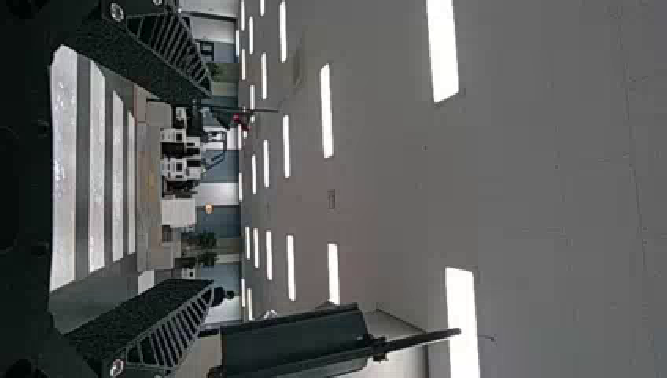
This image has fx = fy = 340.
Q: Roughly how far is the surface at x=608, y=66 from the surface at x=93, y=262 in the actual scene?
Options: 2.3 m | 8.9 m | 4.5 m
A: 4.5 m
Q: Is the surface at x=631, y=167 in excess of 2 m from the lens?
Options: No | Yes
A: No
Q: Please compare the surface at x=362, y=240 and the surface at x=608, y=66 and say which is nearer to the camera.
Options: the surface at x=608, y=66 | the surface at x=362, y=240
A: the surface at x=608, y=66
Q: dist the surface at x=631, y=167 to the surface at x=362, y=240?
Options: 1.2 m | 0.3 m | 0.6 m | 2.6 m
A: 2.6 m
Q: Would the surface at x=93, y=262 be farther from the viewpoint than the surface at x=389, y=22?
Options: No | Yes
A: Yes
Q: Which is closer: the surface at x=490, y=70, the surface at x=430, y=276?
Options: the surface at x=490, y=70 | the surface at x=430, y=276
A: the surface at x=490, y=70
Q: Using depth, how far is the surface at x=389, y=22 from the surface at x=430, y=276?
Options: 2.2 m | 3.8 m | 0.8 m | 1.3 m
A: 2.2 m
